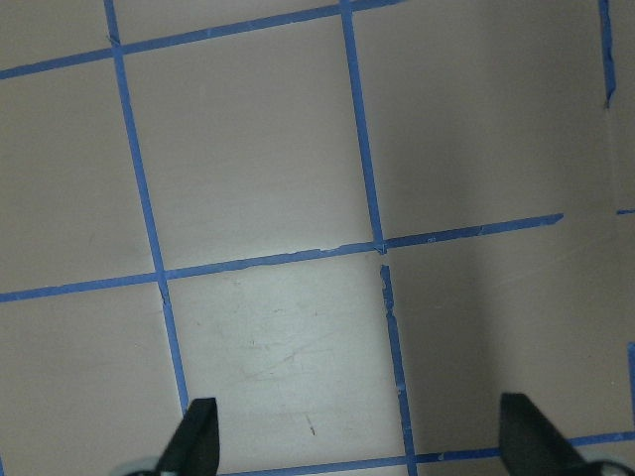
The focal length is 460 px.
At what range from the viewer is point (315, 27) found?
455 mm

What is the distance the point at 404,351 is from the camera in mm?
496

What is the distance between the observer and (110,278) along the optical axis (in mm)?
509

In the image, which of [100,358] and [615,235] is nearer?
[615,235]

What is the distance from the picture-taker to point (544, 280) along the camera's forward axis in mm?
475

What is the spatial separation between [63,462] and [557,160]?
25.28 inches

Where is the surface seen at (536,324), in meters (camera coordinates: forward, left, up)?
(0.481, -0.219, -0.091)

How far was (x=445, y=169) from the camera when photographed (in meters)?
0.467

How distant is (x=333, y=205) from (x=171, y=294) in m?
0.202

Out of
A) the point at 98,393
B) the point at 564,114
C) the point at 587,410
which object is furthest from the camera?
the point at 98,393

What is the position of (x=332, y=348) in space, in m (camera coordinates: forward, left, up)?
(0.502, -0.008, -0.121)

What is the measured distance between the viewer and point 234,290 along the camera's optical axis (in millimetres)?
501

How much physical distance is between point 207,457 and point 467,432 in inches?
17.63

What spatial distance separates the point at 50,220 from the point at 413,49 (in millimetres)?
422

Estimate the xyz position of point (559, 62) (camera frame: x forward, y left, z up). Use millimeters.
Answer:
(445, -225, 168)

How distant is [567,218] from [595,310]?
101 millimetres

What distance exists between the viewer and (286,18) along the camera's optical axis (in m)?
0.455

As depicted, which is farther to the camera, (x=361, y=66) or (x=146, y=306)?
(x=146, y=306)

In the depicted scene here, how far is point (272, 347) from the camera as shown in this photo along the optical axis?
0.506m

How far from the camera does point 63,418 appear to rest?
536mm

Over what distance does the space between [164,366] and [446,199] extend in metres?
0.357

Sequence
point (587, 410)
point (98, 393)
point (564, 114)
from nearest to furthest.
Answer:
point (564, 114), point (587, 410), point (98, 393)

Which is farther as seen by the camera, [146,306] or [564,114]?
[146,306]
